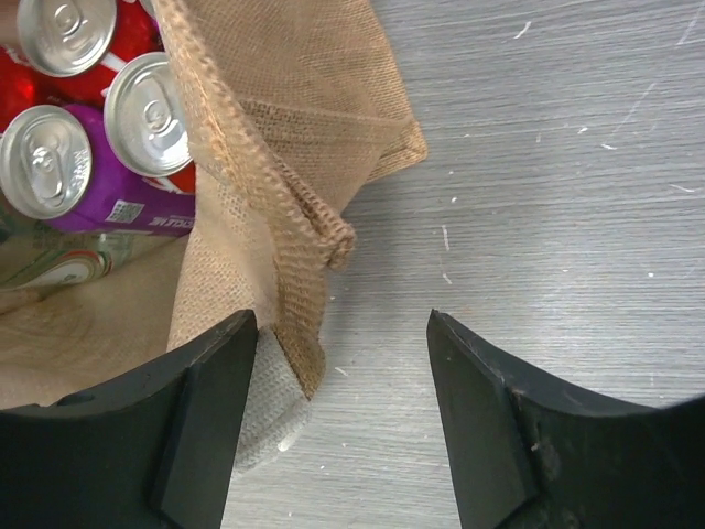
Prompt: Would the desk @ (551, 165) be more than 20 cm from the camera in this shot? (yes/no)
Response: yes

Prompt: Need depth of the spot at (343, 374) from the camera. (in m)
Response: 0.295 m

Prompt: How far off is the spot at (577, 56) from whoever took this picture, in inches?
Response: 10.2 in

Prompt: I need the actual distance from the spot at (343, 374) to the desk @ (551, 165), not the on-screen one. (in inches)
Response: 7.4 in

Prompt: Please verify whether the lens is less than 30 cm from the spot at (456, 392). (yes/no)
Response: yes

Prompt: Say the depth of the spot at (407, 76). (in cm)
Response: 28.0 cm

